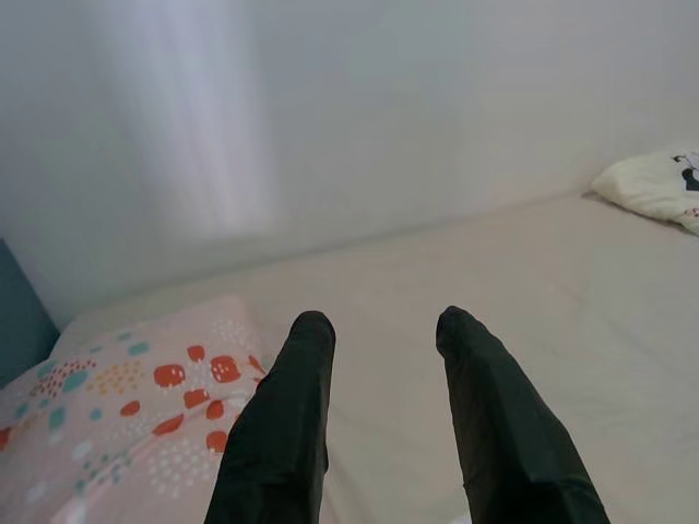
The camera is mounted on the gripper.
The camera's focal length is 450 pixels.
Need depth of the surface at (x=330, y=216) from the camera. Answer in inches. Return JSON. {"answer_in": 36.9}
Need depth of the surface at (x=670, y=195) from the camera. Answer in inches. Return JSON. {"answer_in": 39.0}
Need depth of the surface at (x=615, y=227) from the camera. Answer in inches. Return JSON. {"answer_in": 38.5}
Need depth of the surface at (x=668, y=476) from the camera. Answer in inches. Return JSON. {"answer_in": 20.2}
Need depth of the surface at (x=306, y=225) from the camera. Answer in inches. Return JSON. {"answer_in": 36.5}
